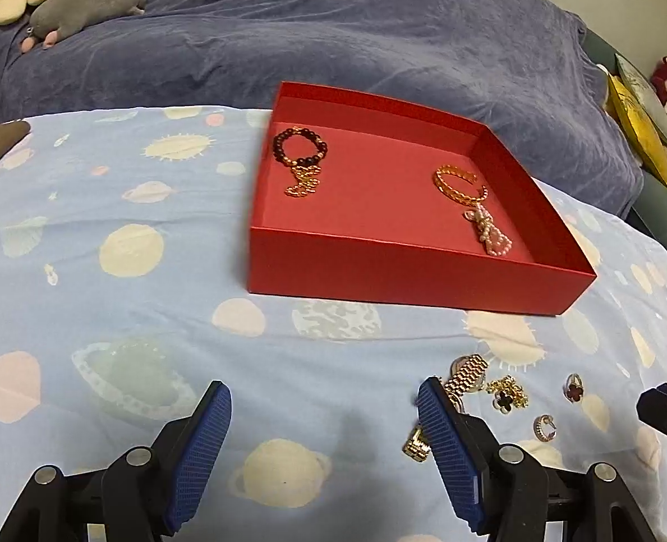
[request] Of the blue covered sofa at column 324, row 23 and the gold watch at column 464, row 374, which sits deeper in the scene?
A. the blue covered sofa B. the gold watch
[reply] A
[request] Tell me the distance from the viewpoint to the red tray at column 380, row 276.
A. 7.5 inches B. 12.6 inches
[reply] A
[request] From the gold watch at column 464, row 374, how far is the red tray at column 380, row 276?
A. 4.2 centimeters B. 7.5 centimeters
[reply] B
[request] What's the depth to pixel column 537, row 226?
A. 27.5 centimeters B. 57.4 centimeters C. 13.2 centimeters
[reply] A
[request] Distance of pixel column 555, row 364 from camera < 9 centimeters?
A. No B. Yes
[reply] A
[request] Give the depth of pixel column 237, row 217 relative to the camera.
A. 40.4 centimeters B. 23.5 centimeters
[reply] B
